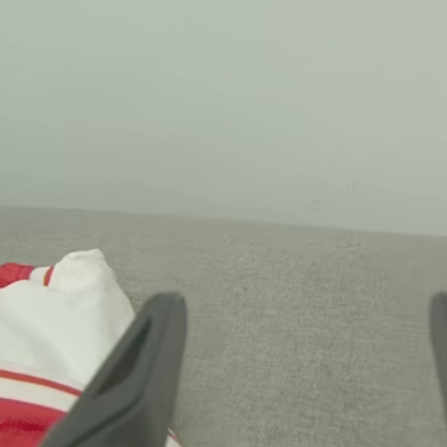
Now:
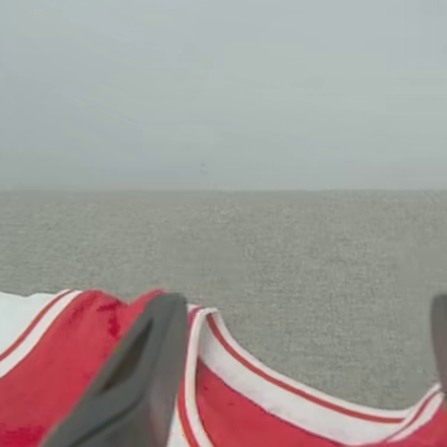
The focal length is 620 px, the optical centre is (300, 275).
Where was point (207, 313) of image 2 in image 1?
[346, 340]
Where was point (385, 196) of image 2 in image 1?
out of view
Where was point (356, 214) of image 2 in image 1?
out of view
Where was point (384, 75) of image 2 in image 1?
out of view
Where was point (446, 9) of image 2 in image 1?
out of view
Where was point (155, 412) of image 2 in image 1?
on the gripper
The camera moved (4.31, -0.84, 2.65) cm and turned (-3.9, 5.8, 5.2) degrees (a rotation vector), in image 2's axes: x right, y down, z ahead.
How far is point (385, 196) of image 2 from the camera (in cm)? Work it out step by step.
Same point in image 1: out of view, so can't triangulate
Estimated depth ≈ 44.8 cm
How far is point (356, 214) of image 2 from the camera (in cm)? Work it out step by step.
Same point in image 1: out of view, so can't triangulate
Estimated depth ≈ 42.7 cm
